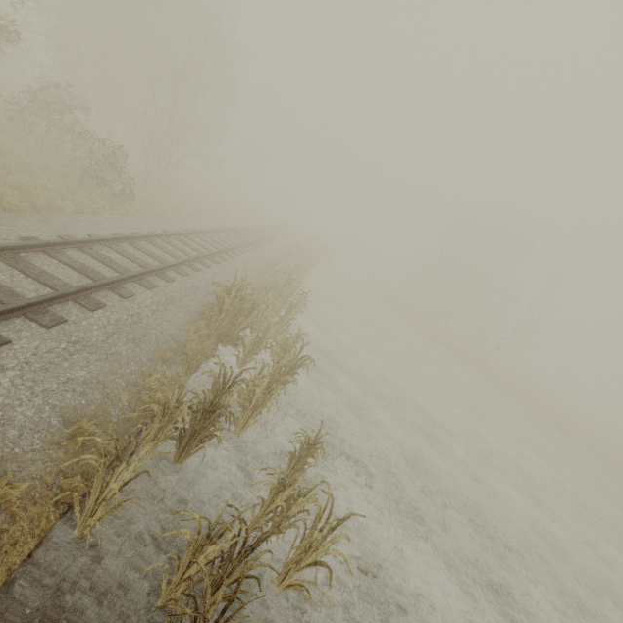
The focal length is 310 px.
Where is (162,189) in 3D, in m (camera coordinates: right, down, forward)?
(-9.67, -7.90, 20.40)

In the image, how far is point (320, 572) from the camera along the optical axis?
16.5 feet

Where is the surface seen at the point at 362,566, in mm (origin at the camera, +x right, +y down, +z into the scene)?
(905, 4501, 5544)

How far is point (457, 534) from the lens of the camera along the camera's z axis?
7879mm

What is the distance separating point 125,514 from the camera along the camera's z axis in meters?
4.18

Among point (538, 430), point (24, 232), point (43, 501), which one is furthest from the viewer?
point (538, 430)

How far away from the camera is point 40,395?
13.9ft

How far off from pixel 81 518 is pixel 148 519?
0.96 meters

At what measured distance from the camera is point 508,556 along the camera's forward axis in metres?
8.27

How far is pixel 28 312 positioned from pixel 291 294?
32.2 ft

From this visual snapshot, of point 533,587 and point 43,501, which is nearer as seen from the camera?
point 43,501

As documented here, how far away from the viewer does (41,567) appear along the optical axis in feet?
11.0

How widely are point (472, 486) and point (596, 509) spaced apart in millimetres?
10789

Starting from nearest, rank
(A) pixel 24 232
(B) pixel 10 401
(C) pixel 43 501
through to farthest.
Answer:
(C) pixel 43 501
(B) pixel 10 401
(A) pixel 24 232

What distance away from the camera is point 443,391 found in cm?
1904

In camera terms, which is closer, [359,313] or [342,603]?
[342,603]

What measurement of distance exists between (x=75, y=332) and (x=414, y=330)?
102 ft

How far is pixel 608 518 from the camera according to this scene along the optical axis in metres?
15.4

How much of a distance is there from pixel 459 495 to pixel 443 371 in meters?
15.6

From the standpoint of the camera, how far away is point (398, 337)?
25.4 metres

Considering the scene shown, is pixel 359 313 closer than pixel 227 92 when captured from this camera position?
Yes

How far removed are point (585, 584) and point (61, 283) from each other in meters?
15.8
